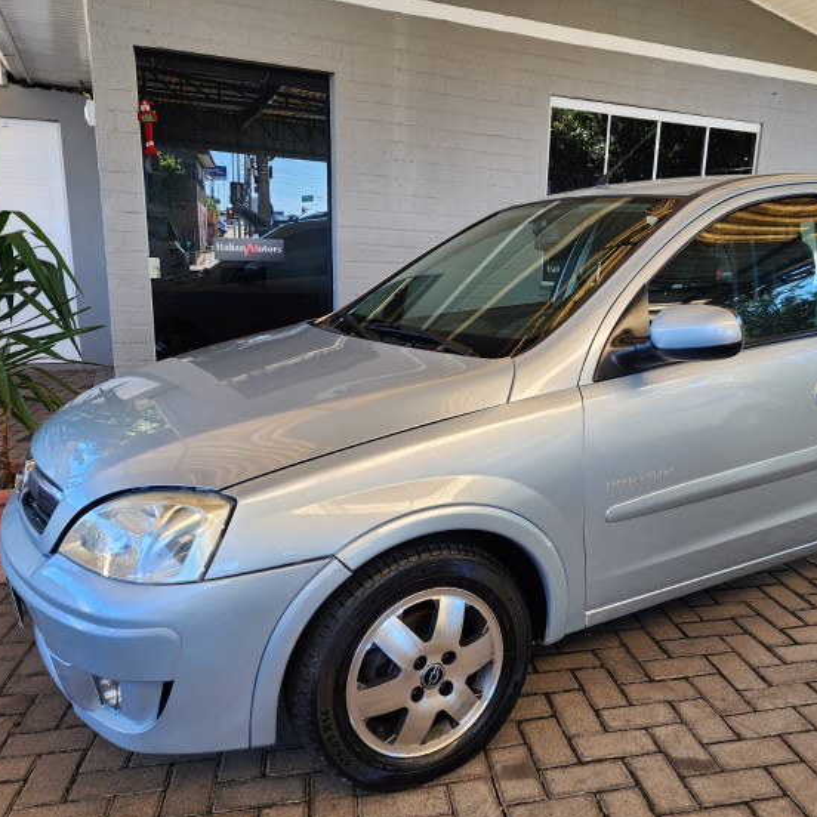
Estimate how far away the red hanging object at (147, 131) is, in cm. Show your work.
Endpoints: (147, 99), (148, 157)
Physical size ≈ 40.0 cm
Size in pixels = √((148 - 147)² + (157 - 99)²) = 58 px
Focal length ≈ 790 px
Distance from the camera = focal length · physical size / size in pixels = 790 · 40.0 / 58 = 544.8 cm
